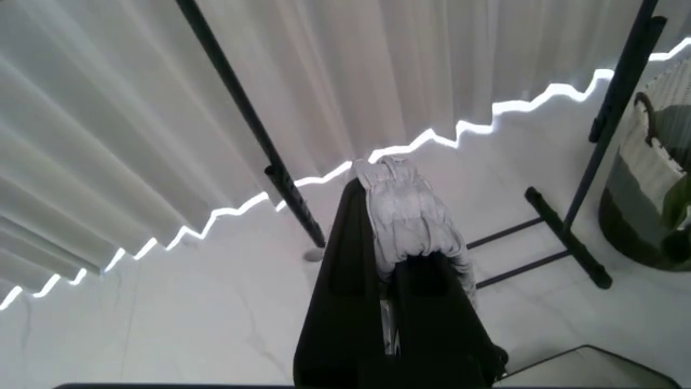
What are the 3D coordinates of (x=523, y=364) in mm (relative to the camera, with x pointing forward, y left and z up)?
(984, -501, -479)

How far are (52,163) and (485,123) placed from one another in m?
1.659

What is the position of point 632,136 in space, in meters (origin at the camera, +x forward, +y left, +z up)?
(0.878, -0.722, 0.147)

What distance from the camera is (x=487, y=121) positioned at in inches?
59.94

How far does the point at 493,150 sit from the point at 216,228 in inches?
49.62

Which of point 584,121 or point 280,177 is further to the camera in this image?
point 584,121

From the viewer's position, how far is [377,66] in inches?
49.46

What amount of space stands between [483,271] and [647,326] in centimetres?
44.3

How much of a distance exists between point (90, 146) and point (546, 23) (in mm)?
1687

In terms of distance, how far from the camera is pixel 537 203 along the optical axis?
1241mm

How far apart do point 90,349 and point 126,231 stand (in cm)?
48.5

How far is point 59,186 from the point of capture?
1.258 m

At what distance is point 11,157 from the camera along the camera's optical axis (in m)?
1.137

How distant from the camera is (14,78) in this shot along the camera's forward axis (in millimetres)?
984

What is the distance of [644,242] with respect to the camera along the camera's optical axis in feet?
3.185

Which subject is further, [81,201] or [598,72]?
[598,72]

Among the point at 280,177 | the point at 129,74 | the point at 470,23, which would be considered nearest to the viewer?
the point at 280,177

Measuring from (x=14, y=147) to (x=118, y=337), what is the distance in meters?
0.794

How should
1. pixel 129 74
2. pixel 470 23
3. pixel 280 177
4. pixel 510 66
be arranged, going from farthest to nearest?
pixel 510 66 > pixel 470 23 > pixel 129 74 > pixel 280 177

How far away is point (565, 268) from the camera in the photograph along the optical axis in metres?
1.114

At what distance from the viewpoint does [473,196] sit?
1.366 meters

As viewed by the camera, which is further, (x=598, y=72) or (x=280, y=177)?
(x=598, y=72)

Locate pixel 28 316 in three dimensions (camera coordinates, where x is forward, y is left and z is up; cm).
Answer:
(155.5, 142.9, -54.5)
